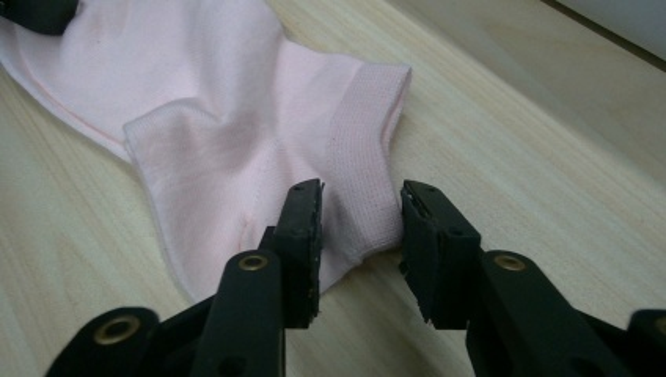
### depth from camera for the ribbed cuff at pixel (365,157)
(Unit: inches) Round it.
4 in or so.

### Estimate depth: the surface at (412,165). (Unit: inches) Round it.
It's 5 in away.

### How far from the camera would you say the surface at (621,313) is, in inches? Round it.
Approximately 4 in.

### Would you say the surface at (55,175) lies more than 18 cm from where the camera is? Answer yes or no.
no

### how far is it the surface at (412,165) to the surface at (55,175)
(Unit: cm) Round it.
I get 13 cm.

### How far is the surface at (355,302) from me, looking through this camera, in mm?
107 mm.

